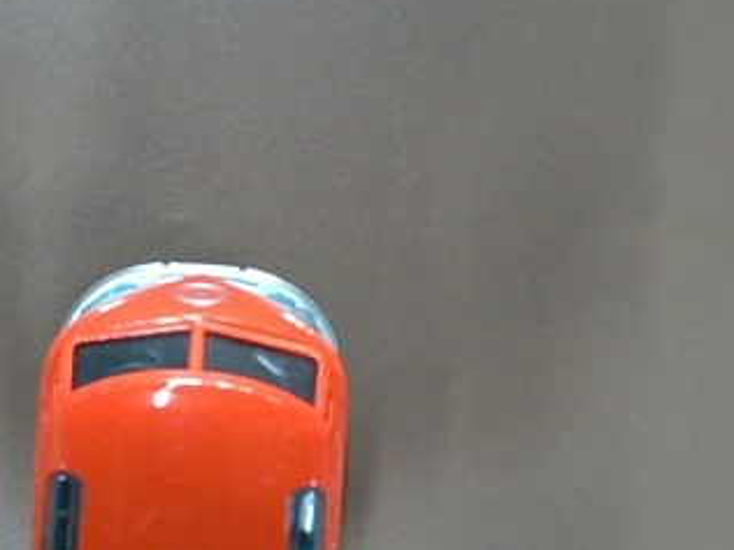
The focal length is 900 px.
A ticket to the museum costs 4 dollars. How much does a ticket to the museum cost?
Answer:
A ticket to the museum costs 4 dollars.
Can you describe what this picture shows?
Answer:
A shiny orange-red toy vehicle with dark front windows is partly in view on a plain greyish-brown surface.
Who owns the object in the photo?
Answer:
Can't tell from the photo
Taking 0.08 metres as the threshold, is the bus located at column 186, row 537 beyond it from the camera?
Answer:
yes
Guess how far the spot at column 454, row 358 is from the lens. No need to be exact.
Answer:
approx. 0.17 metres
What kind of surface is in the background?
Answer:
A plain greyish-brown surface
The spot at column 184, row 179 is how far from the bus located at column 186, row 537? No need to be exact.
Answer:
approx. 0.07 metres
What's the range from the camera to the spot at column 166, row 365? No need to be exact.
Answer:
approx. 0.12 metres
